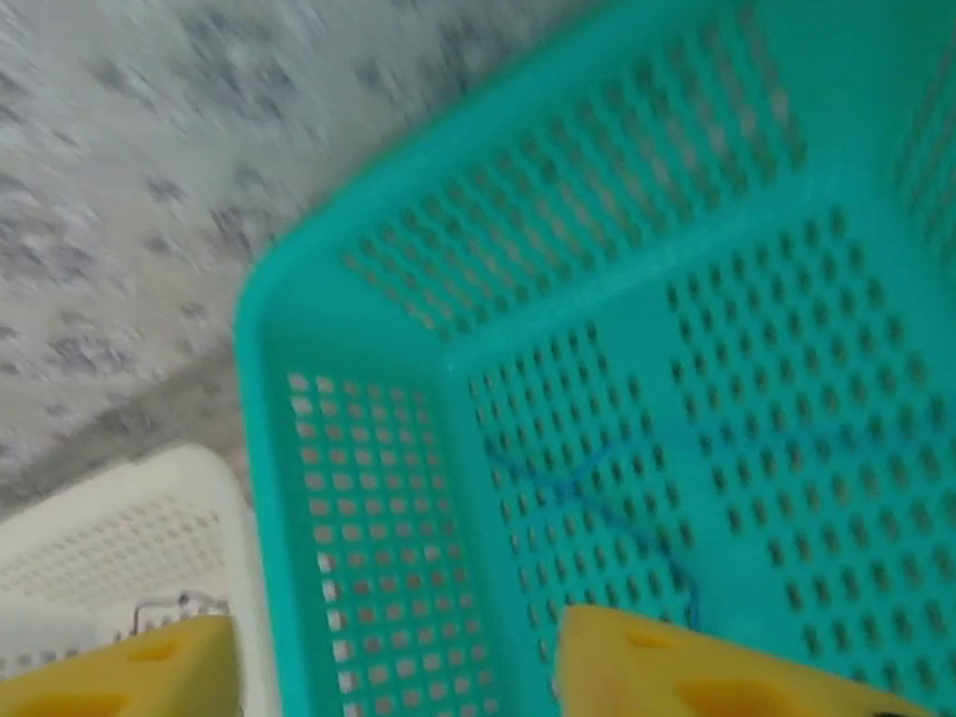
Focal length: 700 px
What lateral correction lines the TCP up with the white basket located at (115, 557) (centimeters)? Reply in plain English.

The left-right offset of the white basket located at (115, 557) with respect to the end effector is 14.5 cm to the left.

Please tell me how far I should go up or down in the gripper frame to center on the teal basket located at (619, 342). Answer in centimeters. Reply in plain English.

The TCP, moving up or down in the gripper frame to center on the teal basket located at (619, 342), needs to go 4.1 cm down.

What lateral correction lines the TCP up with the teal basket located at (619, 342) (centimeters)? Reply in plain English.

The left-right offset of the teal basket located at (619, 342) with respect to the end effector is 9.6 cm to the right.

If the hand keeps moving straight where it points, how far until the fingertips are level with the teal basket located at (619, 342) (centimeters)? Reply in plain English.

For the fingertips to be even with the teal basket located at (619, 342), the arm must advance 20.6 cm.

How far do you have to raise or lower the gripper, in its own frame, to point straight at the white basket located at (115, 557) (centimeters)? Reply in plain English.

The up/down move of the end effector in its own frame that lines it up with the white basket located at (115, 557) is 16.9 cm down.

